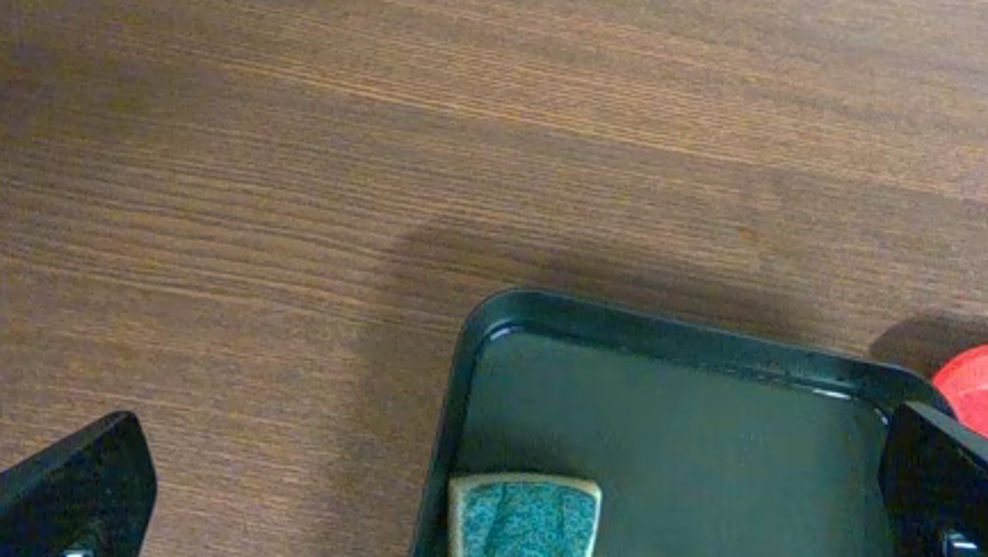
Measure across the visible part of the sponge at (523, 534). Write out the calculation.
Physical size ≈ 5.0 cm
Edges: (450, 534), (594, 534)
Size in the image = 594 − 450 = 144 px
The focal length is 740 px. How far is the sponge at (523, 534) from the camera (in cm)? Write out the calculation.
Depth = focal length × physical size ÷ size in the image = 740 × 5.0 ÷ 144 = 25.7 cm
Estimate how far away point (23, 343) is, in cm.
29.8
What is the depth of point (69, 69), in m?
0.350
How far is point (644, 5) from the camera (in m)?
0.390
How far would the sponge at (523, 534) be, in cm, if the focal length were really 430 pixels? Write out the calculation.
Depth = focal length × physical size ÷ size in the image = 430 × 5.0 ÷ 144 = 14.9 cm
